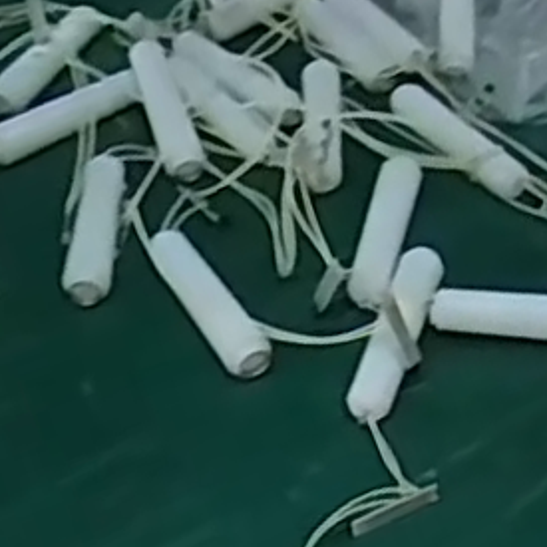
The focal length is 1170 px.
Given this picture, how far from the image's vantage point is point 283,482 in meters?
0.453

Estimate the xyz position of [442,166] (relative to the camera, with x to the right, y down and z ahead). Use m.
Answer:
(0.084, -0.053, 0.582)

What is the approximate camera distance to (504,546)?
0.424 meters

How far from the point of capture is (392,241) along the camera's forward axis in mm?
533

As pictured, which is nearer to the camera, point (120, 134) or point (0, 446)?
point (0, 446)

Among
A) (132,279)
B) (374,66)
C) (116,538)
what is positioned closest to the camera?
(116,538)

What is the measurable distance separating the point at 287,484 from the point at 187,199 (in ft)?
0.577

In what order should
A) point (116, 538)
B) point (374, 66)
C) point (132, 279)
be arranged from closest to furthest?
point (116, 538)
point (132, 279)
point (374, 66)

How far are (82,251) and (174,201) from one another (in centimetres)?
5.2

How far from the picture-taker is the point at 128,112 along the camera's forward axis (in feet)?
2.081

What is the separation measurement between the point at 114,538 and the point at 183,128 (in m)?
0.232

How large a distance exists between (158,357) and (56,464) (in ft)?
0.205

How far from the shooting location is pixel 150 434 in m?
0.477

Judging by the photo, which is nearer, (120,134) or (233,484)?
(233,484)

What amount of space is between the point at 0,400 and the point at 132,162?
0.148m

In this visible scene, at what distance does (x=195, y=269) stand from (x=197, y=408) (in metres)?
0.072

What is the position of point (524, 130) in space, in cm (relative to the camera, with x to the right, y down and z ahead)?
(13.1, -7.5, 61.0)

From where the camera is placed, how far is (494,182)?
1.867ft

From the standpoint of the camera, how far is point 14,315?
53.2 centimetres

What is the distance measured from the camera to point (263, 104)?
60.9 centimetres

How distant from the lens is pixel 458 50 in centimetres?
64.8

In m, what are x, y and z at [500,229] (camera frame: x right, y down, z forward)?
(0.109, -0.021, 0.558)
